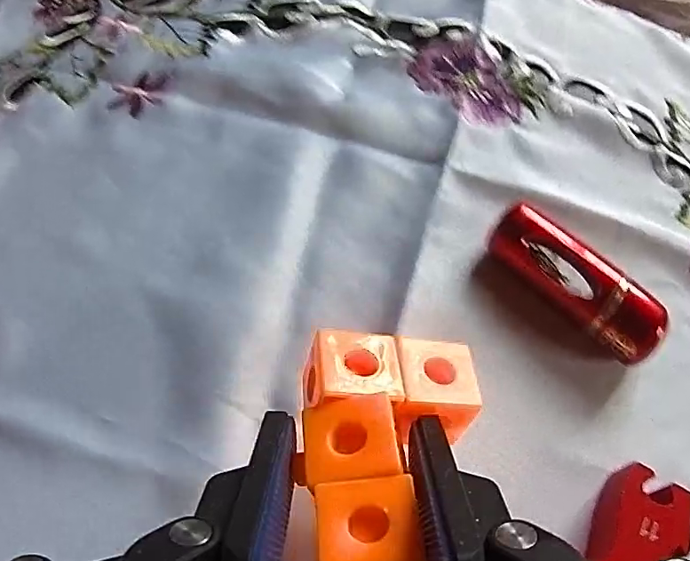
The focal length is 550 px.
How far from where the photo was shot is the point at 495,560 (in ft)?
0.245

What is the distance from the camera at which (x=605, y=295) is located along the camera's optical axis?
170mm

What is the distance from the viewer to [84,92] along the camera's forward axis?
0.216m

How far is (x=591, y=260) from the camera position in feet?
0.570

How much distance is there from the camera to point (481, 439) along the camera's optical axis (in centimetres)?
16.1

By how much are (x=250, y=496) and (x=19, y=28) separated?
298 mm

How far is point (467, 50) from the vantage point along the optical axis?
256 mm

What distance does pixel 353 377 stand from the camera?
0.115 m

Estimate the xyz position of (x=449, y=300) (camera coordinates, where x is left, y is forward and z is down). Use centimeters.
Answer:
(-3.6, 18.5, 0.7)

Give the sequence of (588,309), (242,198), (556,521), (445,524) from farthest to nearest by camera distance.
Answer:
(242,198) > (588,309) > (556,521) > (445,524)

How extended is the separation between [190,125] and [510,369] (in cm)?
15.5

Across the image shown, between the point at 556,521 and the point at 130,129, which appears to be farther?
the point at 130,129

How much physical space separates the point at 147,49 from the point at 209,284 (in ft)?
0.444

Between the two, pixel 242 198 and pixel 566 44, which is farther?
pixel 566 44

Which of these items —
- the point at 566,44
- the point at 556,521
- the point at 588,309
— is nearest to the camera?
the point at 556,521

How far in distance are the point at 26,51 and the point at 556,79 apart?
11.08 inches

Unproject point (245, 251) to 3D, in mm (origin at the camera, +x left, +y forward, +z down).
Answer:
(34, 185, -10)

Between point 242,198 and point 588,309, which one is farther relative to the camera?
point 242,198

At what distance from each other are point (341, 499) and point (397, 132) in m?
0.161

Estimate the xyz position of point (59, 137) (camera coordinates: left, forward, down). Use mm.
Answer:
(120, 201, -60)

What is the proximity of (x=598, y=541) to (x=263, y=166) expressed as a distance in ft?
0.579

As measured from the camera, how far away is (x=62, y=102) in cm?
21.1

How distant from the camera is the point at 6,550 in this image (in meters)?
0.123
